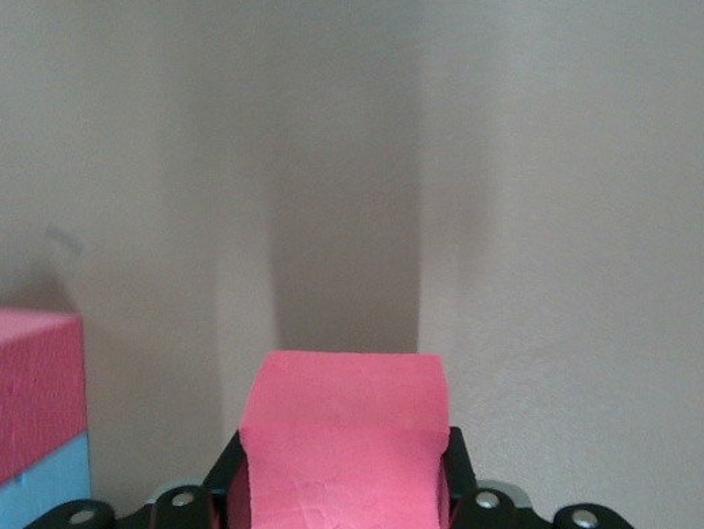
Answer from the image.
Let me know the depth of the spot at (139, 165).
Roughly 25.0cm from the viewpoint.
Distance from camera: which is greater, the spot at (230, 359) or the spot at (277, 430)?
Probably the spot at (230, 359).
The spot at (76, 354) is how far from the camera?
26.3cm, roughly.
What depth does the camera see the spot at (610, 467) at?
Approximately 23.3cm.
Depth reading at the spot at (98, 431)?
Maybe 27.0cm.
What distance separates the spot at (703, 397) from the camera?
It's about 22.3cm away.
